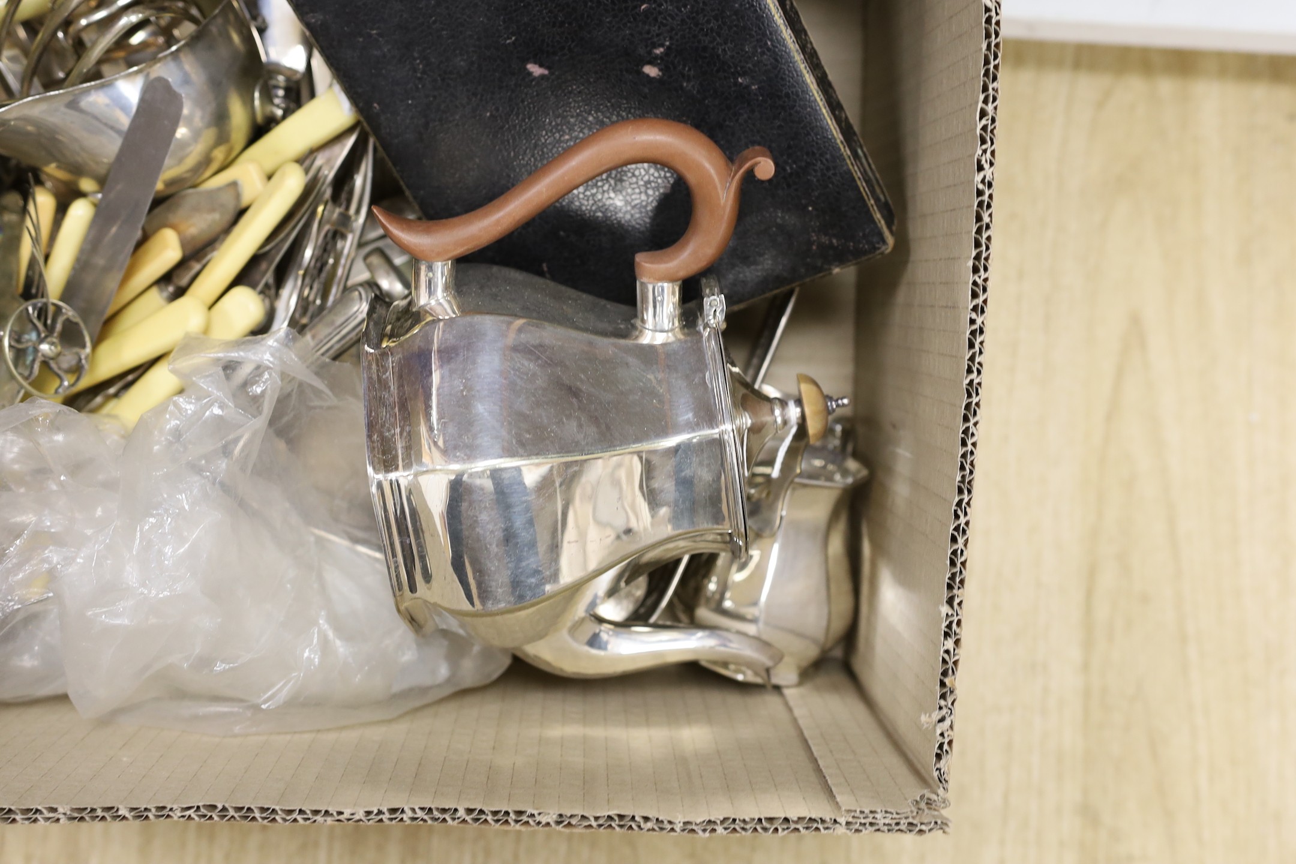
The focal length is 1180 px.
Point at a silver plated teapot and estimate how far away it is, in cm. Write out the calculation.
Pixel: (568, 424)
Opposite edges: (533, 661), (614, 125)
Span in the image = sqrt((614 - 533)**2 + (661 - 125)**2) = 542 px
Physical span ~ 19.3 cm
Distance = focal length * physical span / span in the image = 1180 * 19.3 / 542 = 42.0 cm
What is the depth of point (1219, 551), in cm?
58.3
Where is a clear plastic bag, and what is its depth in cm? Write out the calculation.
Pixel: (250, 565)
Opposite edges: (215, 344), (273, 728)
Span in the image = sqrt((273 - 215)**2 + (728 - 344)**2) = 388 px
Physical span ~ 15.8 cm
Distance = focal length * physical span / span in the image = 1180 * 15.8 / 388 = 48.1 cm
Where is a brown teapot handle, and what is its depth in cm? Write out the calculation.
Pixel: (584, 170)
Opposite edges: (385, 228), (770, 174)
Span in the image = sqrt((770 - 385)**2 + (228 - 174)**2) = 389 px
Physical span ~ 13.7 cm
Distance = focal length * physical span / span in the image = 1180 * 13.7 / 389 = 41.6 cm
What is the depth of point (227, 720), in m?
0.470
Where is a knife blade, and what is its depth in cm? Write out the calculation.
Pixel: (125, 205)
Opposite edges: (86, 329), (166, 80)
Span in the image = sqrt((166 - 86)**2 + (329 - 80)**2) = 262 px
Physical span ~ 10.9 cm
Distance = focal length * physical span / span in the image = 1180 * 10.9 / 262 = 49.1 cm
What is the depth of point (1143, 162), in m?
0.579
